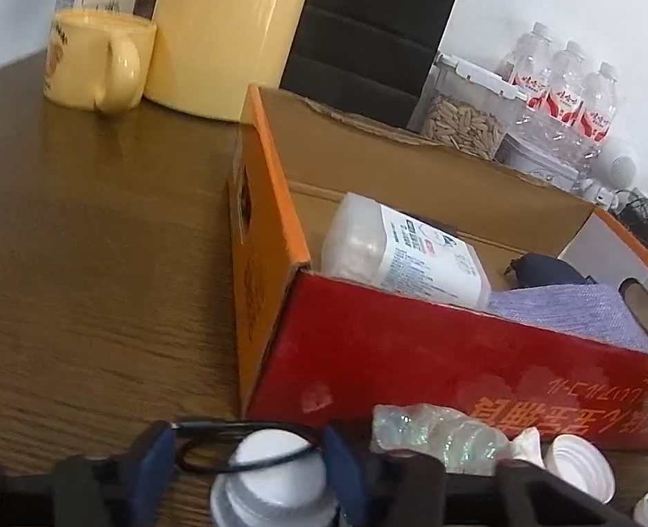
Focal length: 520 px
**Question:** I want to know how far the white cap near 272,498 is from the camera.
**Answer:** About 13.6 centimetres.

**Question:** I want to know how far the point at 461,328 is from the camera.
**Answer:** About 16.6 centimetres.

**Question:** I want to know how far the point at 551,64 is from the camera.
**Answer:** About 66.4 centimetres.

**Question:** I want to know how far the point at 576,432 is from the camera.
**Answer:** About 22.5 centimetres.

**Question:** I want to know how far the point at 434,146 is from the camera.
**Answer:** About 37.6 centimetres.

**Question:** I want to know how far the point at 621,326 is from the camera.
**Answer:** About 30.1 centimetres.

